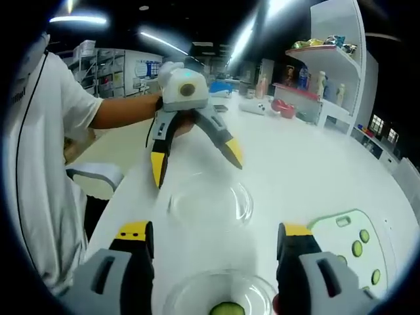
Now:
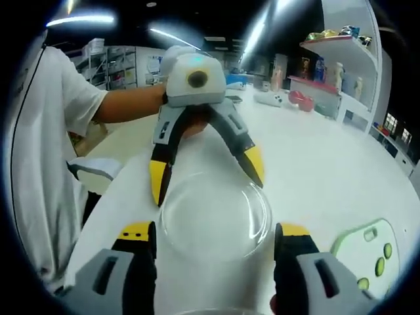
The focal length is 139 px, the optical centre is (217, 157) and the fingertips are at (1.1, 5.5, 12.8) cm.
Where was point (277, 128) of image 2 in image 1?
[259, 135]
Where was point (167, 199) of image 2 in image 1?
[165, 187]
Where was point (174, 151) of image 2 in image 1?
[169, 146]
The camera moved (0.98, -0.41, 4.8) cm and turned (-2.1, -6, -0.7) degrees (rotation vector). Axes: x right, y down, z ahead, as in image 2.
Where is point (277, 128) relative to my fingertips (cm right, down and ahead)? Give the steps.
In image 1: (259, 135)
Lens distortion: small
Corrected for the turn = (259, 135) rotated by (2.1, 6, 0.7) degrees = (276, 129)
Disparity in x = 276 - 277 = -1 px, too small to triangulate
Depth ≈ 31.6 cm
Right of the camera ≈ 15.1 cm
Down from the camera ≈ -7.1 cm
Offset = (right, down, depth) - fingertips = (15.1, -7.1, 31.6) - (1.1, 5.5, 12.8) = (14.0, -12.6, 18.8) cm
Would the fingertips close on that exact spot? no
